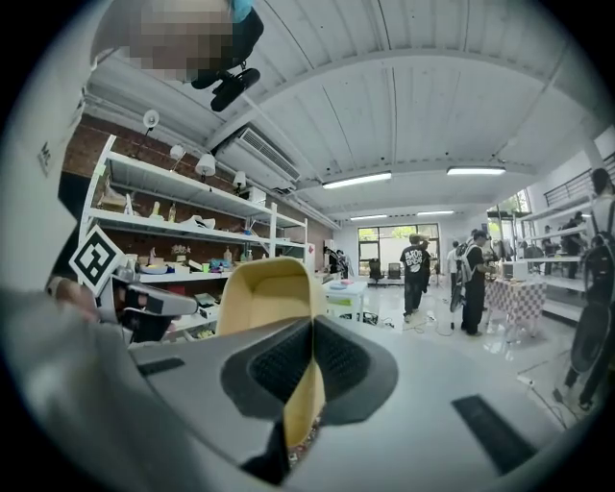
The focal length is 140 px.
Question: Which one is closer to the lens, pixel [364, 316] or pixel [355, 208], in this image?
Answer: It's pixel [364, 316].

Question: between pixel [237, 146] and pixel [441, 288] which is further from camera
Answer: Pixel [441, 288].

Question: distance camera pixel [427, 311]
Answer: 2.41 m, roughly.

Question: What is the direct line distance between pixel [237, 146] and pixel [427, 311]?
Answer: Approximately 4.40 m.

